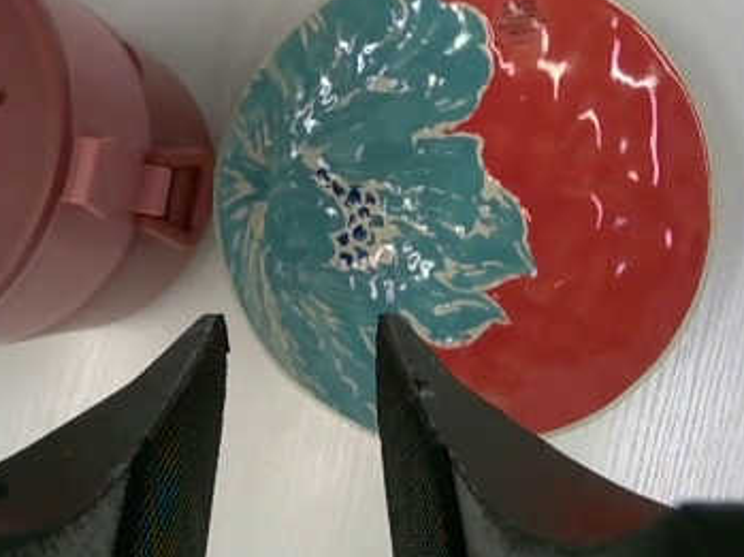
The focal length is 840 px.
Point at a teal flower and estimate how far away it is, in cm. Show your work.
Position in the image: (361, 210)
Edges: (219, 233), (494, 180)
Size in the image = √((494 - 219)² + (233 - 180)²) = 280 px
True size ≈ 12.6 cm
Depth = focal length × true size / size in the image = 840 × 12.6 / 280 = 37.8 cm
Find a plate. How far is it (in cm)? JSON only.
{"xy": [465, 152], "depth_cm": 37.6}
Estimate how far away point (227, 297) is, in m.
0.403
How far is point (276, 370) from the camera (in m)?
0.370
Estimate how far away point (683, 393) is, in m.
0.359
